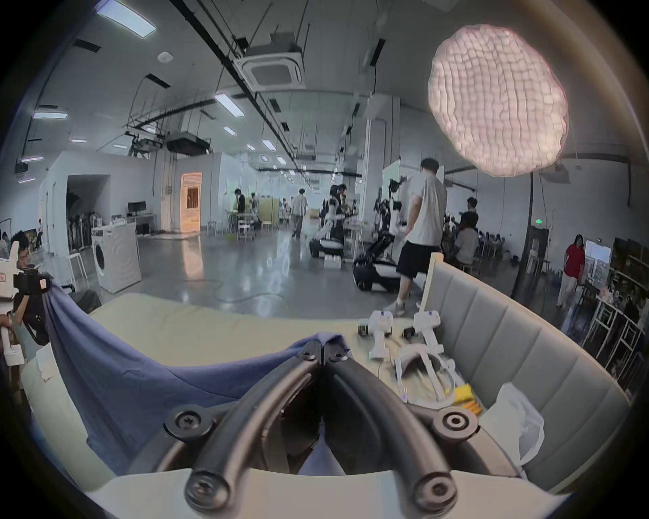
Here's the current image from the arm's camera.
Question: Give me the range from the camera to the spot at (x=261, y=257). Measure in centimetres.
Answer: 371.1 centimetres

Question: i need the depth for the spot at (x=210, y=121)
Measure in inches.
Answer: 191.1 inches

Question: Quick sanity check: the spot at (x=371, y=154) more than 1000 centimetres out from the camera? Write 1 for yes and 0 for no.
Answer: 0

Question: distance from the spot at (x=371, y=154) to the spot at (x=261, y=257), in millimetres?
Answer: 4386 millimetres

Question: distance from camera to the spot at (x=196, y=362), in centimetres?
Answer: 55.6 centimetres

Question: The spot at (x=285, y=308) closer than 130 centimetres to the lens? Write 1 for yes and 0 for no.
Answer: 0

